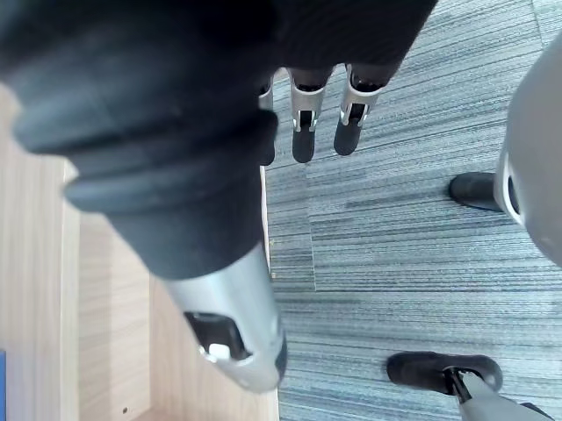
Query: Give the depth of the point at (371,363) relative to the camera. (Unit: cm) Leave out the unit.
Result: 55.6
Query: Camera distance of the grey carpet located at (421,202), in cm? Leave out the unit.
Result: 53.5
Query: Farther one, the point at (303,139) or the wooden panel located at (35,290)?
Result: wooden panel located at (35,290)
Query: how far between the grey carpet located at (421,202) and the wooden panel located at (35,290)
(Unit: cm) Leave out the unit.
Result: 62.1
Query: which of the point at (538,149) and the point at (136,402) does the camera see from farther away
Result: point at (136,402)
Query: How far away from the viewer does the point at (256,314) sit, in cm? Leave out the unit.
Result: 7.1
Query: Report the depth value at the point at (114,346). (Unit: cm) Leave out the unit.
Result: 64.1
